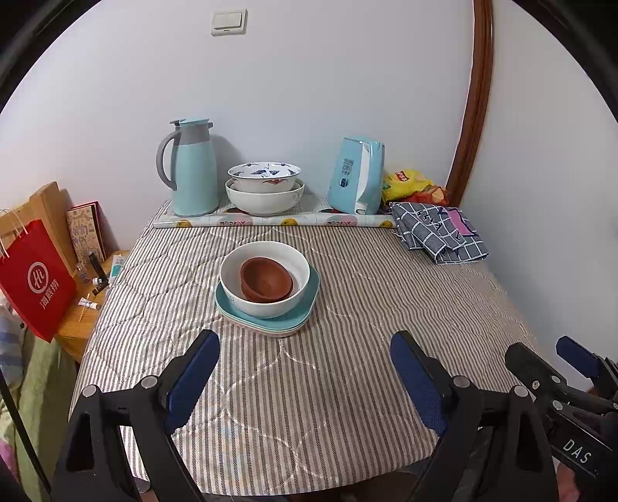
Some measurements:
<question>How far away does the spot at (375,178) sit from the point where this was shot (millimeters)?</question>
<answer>I'd say 485 mm.</answer>
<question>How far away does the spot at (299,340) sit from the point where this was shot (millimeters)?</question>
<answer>I'd say 319 mm.</answer>
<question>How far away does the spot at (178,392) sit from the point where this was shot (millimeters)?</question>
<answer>I'd say 69 mm.</answer>
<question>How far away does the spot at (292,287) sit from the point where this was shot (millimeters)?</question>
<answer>I'd say 321 mm.</answer>
